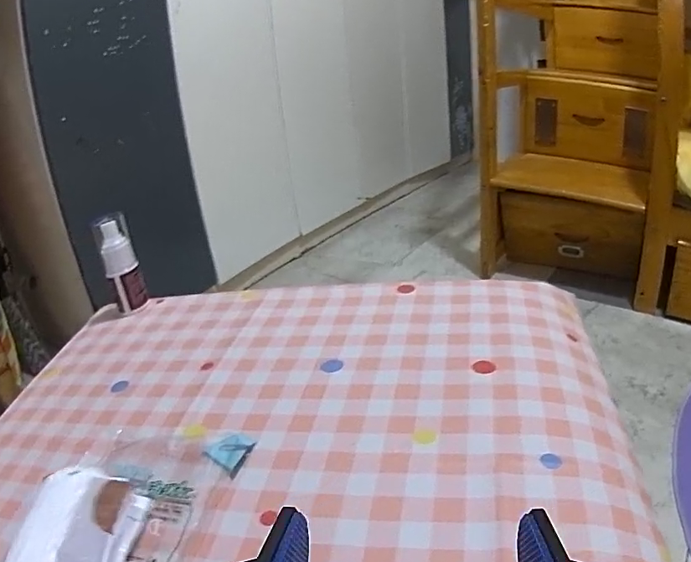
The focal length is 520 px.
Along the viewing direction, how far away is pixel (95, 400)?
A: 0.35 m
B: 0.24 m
A: 0.35 m
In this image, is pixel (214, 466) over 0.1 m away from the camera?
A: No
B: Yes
B: Yes
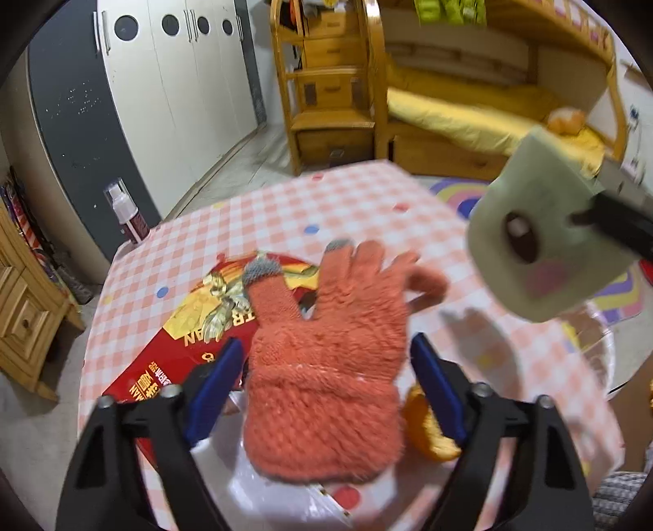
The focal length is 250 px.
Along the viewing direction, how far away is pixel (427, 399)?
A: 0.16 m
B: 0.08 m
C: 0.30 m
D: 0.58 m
B: 0.08 m
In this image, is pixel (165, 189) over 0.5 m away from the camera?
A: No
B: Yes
B: Yes
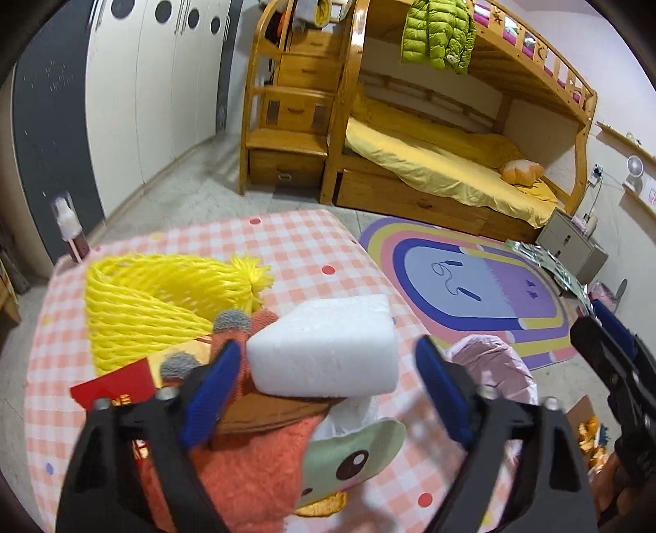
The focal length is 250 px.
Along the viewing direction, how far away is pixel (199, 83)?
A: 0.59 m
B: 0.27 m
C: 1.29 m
C: 1.29 m
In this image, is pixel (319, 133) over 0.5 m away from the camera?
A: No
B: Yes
B: Yes
